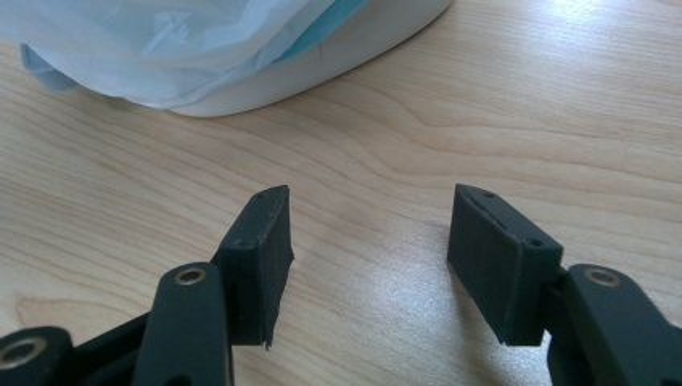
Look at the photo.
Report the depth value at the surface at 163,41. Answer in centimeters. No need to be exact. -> The depth is 9 centimeters.
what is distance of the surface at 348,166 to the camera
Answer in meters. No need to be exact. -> Roughly 0.13 meters.
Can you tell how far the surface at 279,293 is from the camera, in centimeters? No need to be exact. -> 8 centimeters from the camera.
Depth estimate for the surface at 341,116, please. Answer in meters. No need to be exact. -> Around 0.15 meters.
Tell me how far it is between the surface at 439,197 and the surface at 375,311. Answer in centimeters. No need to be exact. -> That's roughly 5 centimeters.
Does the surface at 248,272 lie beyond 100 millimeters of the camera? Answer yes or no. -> no
